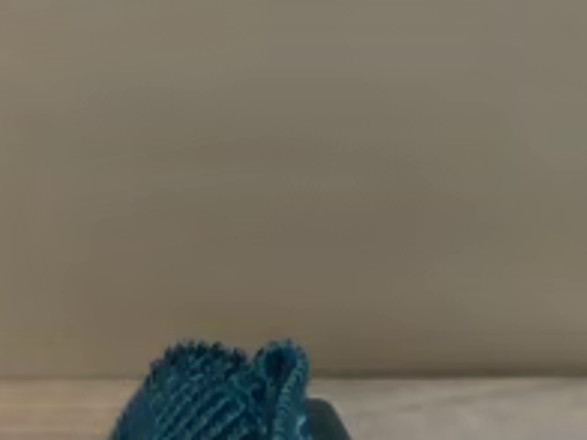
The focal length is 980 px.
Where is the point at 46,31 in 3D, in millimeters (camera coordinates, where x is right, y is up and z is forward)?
(-132, 101, 508)

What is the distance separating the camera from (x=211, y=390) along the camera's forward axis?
8.9cm

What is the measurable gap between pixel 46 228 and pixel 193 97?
0.152m

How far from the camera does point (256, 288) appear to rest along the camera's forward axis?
26.88 inches

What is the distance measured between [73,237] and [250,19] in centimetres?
21.2

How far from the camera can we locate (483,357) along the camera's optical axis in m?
0.752

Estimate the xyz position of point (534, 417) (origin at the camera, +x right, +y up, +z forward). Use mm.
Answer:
(176, -143, 742)

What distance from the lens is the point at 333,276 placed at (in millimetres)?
674

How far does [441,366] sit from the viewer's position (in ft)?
2.485

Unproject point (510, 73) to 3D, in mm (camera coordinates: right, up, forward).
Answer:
(121, 83, 543)

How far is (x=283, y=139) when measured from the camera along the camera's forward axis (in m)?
0.575

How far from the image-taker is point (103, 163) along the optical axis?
23.07 inches

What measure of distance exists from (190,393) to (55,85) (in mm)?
474

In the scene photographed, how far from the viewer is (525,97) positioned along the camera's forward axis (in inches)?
21.93

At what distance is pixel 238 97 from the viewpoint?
0.549 m
